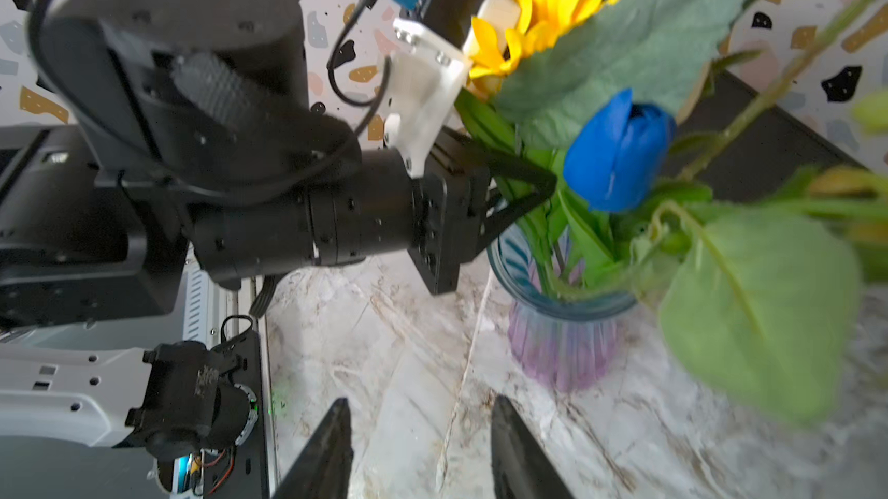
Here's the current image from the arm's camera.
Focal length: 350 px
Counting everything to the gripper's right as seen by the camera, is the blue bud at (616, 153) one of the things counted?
Yes.
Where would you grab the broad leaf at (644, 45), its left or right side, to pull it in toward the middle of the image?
Left.
